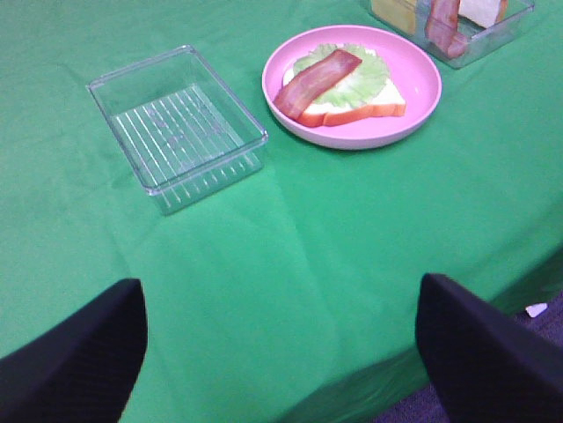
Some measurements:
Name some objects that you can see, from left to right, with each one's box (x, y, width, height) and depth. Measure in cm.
clear plastic tray: [88, 45, 179, 169]; 51.2 cm
pink plate: [262, 25, 180, 125]; 54.7 cm
bacon slice: [274, 48, 88, 72]; 51.9 cm
white bread slice: [283, 67, 123, 60]; 50.1 cm
green lettuce leaf: [293, 43, 97, 65]; 51.0 cm
clear plastic tray: [370, 0, 164, 69]; 59.2 cm
bacon slice: [426, 0, 41, 58]; 54.9 cm

